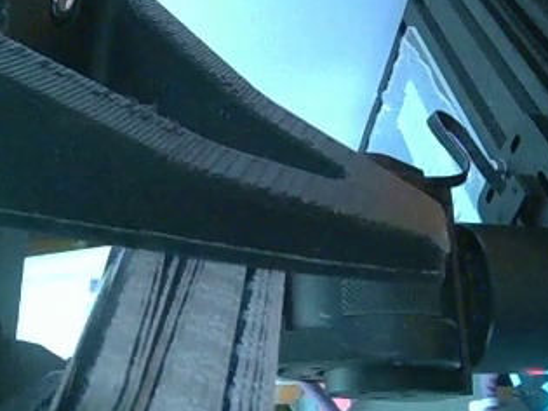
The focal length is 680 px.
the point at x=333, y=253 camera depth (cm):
7.5
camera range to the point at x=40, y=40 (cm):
9.0
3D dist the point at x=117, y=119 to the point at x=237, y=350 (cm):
2.6
